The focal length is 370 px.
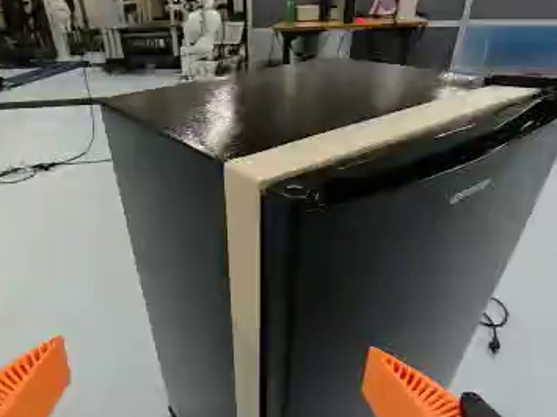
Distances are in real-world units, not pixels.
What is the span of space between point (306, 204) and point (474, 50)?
3.860m

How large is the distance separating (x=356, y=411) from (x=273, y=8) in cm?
350.0

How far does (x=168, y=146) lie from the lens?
38.7 centimetres

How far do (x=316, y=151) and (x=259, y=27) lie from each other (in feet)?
11.505

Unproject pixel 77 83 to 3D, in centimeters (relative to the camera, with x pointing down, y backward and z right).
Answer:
(-179.1, -533.7, -288.4)

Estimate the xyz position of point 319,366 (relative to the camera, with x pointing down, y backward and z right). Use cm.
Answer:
(16.2, -37.6, 4.2)

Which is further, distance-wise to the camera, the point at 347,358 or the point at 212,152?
the point at 347,358

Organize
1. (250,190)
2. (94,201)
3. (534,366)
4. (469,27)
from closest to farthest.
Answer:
1. (250,190)
2. (534,366)
3. (94,201)
4. (469,27)

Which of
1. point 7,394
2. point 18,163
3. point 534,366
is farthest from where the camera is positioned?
point 18,163

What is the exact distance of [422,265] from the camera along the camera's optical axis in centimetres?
42.5

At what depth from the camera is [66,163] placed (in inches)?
101.80

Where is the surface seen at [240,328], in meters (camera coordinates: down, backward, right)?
(0.127, -0.381, -0.039)

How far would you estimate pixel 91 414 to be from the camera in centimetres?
87.3

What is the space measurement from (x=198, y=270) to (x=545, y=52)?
4.043 m

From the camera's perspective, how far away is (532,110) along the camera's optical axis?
48.3cm

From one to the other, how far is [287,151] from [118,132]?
27.6 centimetres

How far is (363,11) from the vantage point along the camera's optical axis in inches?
135.12

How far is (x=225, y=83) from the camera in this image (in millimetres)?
591

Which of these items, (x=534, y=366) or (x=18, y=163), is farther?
(x=18, y=163)

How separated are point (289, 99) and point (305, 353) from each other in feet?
1.029

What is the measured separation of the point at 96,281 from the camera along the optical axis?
1.399m

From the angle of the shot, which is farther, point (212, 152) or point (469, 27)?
point (469, 27)

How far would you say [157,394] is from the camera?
37.27 inches
